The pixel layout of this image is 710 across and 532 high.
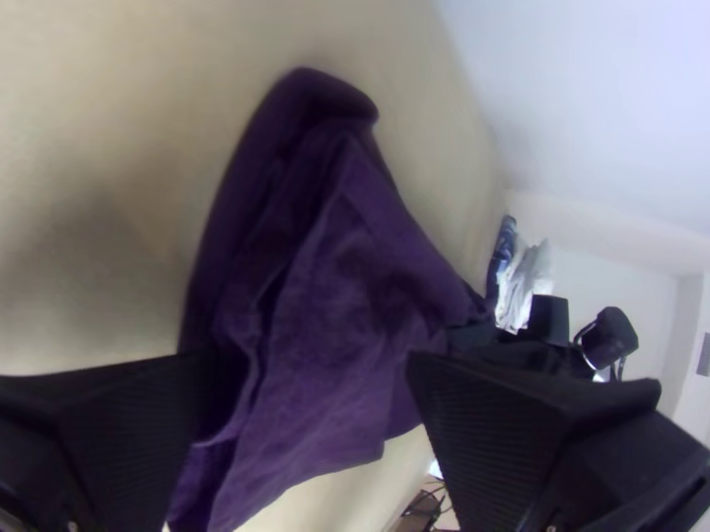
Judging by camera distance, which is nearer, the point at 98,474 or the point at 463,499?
the point at 98,474

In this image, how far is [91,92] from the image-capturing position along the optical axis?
60 mm

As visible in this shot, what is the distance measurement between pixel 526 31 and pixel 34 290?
61.6cm

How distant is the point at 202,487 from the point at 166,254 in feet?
0.279

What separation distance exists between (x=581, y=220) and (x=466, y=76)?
1.186 metres

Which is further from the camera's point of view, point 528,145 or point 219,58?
point 528,145

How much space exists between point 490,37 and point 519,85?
14.6 centimetres

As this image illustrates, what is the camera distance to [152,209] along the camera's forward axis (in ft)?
0.279

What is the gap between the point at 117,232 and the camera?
0.077 meters

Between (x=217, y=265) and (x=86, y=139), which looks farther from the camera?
(x=217, y=265)

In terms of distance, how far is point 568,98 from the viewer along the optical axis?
1.697 feet

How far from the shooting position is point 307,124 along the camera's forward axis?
132mm

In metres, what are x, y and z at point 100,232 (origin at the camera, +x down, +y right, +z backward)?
(-0.010, -0.067, -0.072)

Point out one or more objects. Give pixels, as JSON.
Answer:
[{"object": "purple-looking shirt", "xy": [355, 287]}]

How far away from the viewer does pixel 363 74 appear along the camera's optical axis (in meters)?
0.165

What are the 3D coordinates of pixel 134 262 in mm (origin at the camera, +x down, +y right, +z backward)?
(-1, -63, -83)

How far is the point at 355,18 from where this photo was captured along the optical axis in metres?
0.149

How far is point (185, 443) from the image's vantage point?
0.249 feet
